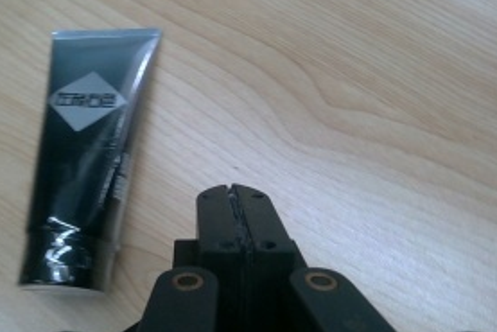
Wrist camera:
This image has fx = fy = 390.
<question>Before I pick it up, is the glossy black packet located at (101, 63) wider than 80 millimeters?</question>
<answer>no</answer>
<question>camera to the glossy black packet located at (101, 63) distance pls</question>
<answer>20.3 centimeters</answer>
